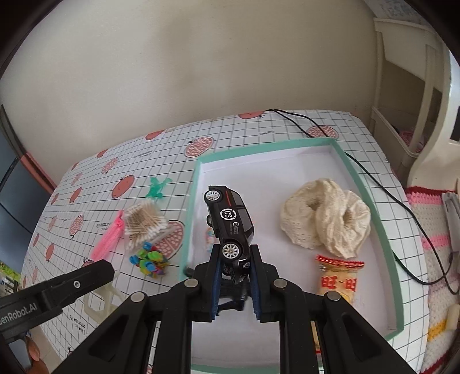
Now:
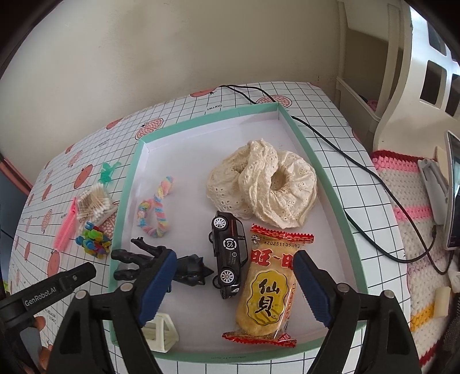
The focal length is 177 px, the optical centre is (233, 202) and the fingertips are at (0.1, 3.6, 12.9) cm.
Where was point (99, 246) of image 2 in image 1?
[158, 267]
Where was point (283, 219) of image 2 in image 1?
[345, 250]
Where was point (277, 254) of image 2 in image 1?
[341, 279]
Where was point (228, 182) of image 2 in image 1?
[304, 218]
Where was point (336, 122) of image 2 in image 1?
[377, 158]
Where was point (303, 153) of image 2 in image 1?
[356, 190]
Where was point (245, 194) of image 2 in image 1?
[321, 230]
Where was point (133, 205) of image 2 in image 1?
[195, 228]
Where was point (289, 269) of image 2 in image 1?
[350, 290]
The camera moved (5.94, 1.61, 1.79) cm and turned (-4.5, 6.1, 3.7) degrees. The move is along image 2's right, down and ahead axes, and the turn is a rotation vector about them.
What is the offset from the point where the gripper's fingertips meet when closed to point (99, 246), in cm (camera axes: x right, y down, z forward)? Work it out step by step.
In image 1: (158, 267)
Lens distortion: too large to triangulate
Depth ≈ 16.9 cm
Right of the camera ≈ -16.6 cm
Down from the camera ≈ 5.4 cm
Offset = (right, down, depth) - fingertips = (-16.6, 5.4, 16.9) - (0.1, 3.6, 12.9) = (-16.7, 1.8, 4.0) cm
Is that point where the fingertips would close? no
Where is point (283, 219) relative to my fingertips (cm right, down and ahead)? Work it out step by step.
In image 1: (345, 250)
Lens distortion: too large to triangulate
Depth ≈ 15.5 cm
Right of the camera = (x - centre x) * depth / focal length = (283 - 233) * 15.5 / 177 = 4.4 cm
Down from the camera = (y - centre y) * depth / focal length = (219 - 202) * 15.5 / 177 = 1.5 cm
Offset = (right, down, depth) - fingertips = (4.4, 1.5, 15.5) - (0.1, 3.6, 12.9) = (4.3, -2.1, 2.6) cm
Is that point where the fingertips would close? no
